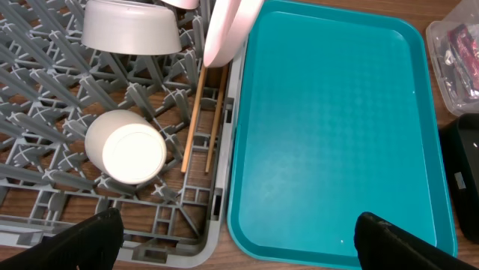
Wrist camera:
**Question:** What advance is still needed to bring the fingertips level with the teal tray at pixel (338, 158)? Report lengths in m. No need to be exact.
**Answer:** Looking down the gripper's axis, the fingertips are behind the teal tray at pixel (338, 158) by 0.23 m.

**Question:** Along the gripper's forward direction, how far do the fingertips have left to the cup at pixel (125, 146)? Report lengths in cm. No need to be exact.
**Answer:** Looking down the gripper's axis, the fingertips are behind the cup at pixel (125, 146) by 12 cm.

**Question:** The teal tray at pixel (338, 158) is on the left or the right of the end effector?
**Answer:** Horizontally, the teal tray at pixel (338, 158) is offset from the gripper to the right.

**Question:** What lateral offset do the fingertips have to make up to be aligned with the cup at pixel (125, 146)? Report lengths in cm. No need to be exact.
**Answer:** Measured left/right from the fingertips, the cup at pixel (125, 146) sits 10 cm to the left.

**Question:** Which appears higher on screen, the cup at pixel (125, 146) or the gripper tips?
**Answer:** The cup at pixel (125, 146) is higher in the image.

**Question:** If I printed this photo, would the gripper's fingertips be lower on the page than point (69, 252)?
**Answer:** No.

